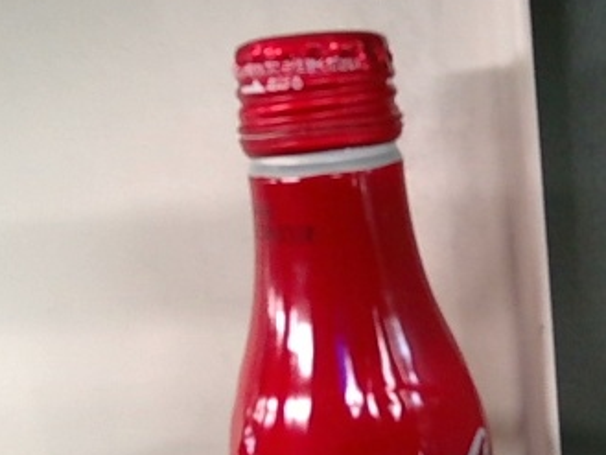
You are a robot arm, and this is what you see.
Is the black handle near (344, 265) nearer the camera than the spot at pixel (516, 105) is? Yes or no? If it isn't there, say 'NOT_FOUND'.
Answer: NOT_FOUND
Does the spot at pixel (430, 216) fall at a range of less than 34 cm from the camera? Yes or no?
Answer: Yes
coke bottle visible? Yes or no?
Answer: Yes
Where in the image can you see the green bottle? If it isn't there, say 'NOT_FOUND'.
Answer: NOT_FOUND
